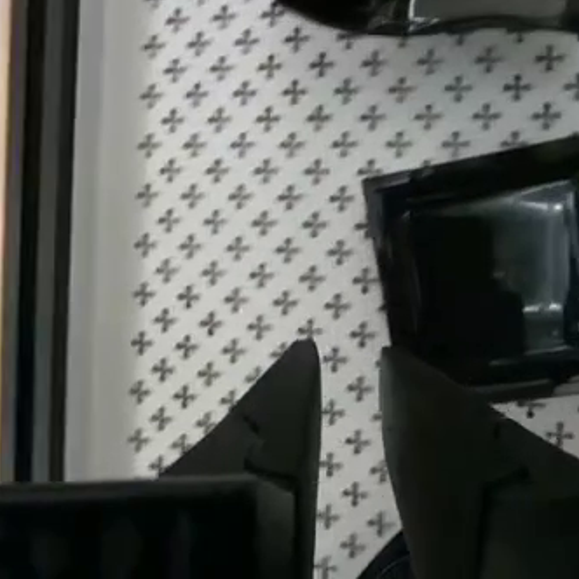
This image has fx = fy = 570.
**Question:** Ignoring left-right and up-down, how far ahead of the fingers along the gripper's axis is the small square plate at <513, 264>? A rough figure will do.
**Answer:** 5 cm

**Question:** How far must the end effector travel sideways and vertically to aim directly at the small square plate at <513, 264>? A rough figure will do.
**Answer:** 5 cm right, then 1 cm up

